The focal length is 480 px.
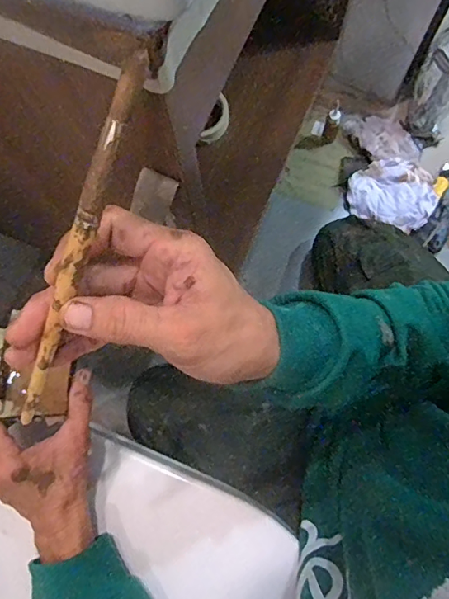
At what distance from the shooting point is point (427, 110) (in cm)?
100.0

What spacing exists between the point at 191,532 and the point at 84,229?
1.118 feet

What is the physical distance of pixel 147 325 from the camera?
23.0 cm

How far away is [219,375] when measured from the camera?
0.825 ft

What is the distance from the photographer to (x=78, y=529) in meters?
0.405

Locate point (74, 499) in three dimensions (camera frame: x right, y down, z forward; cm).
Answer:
(-12.7, 16.9, 40.5)

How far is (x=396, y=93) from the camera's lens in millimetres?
1029

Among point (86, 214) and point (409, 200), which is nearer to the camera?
point (86, 214)

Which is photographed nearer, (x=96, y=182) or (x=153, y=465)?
(x=96, y=182)

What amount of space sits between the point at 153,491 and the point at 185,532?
0.155 feet

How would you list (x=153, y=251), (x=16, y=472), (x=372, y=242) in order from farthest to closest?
(x=372, y=242)
(x=16, y=472)
(x=153, y=251)

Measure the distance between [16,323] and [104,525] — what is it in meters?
0.285

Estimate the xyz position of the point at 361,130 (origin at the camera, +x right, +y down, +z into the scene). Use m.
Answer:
(0.297, -0.367, 1.025)

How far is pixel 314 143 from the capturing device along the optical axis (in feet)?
3.457

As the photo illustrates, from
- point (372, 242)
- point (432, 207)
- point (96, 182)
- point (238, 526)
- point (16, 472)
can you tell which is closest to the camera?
point (96, 182)

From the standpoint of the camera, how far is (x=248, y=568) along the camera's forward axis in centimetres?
43.9

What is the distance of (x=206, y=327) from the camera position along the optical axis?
9.37 inches

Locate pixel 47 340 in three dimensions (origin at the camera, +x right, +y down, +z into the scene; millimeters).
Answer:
(-93, 21, 252)

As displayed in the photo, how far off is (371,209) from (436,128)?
0.250 meters

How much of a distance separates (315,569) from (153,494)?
160mm

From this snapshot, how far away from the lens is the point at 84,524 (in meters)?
0.408

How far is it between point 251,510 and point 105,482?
0.142m

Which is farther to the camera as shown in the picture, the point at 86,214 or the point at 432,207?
the point at 432,207
